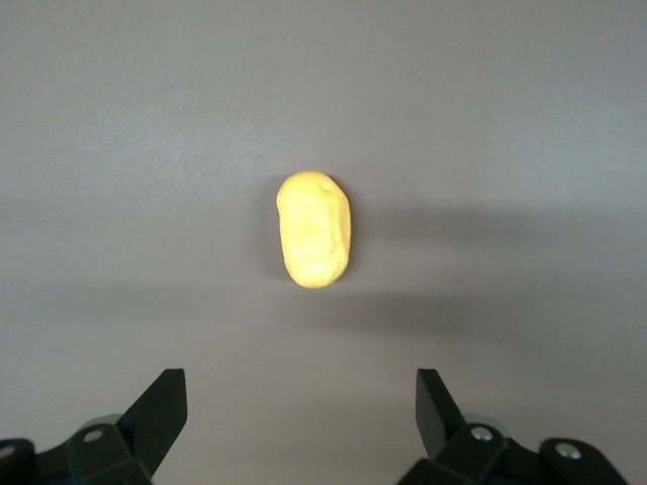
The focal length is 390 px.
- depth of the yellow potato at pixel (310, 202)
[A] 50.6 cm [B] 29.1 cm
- [B]
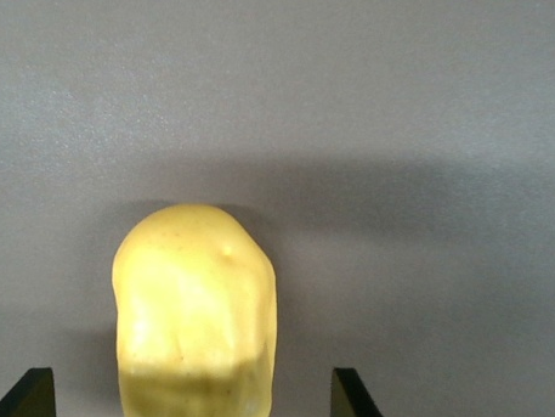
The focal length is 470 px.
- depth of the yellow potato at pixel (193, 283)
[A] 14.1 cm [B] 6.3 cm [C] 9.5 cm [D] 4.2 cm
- [A]
